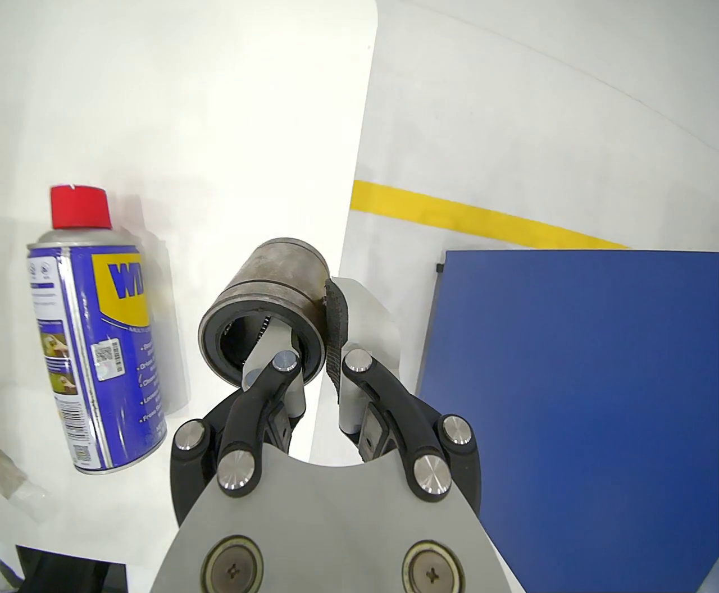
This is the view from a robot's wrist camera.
### Please estimate how far the spray can at column 95, row 347 lies from the blue panel at column 562, row 393.
Options: 38 centimetres | 64 centimetres
64 centimetres

### Which of the blue panel at column 562, row 393 or the spray can at column 95, row 347 is the shorter distance from the camera?
Options: the spray can | the blue panel
the spray can

